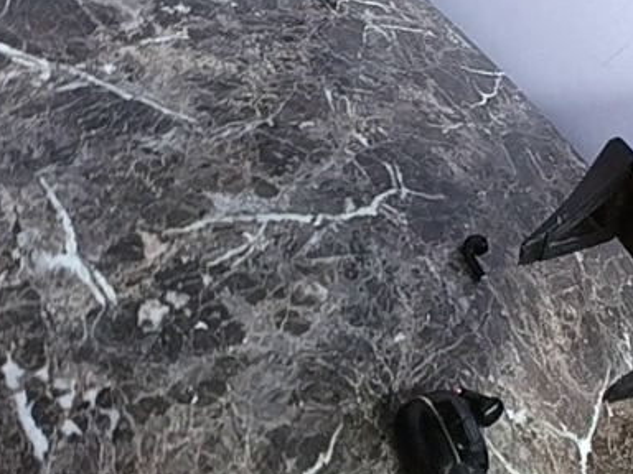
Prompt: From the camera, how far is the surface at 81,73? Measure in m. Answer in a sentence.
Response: The camera is separated from the surface at 81,73 by 0.293 m.

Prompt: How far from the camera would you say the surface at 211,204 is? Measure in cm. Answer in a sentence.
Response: The z-distance from the camera to the surface at 211,204 is 28.7 cm.

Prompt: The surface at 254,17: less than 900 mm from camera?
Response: yes

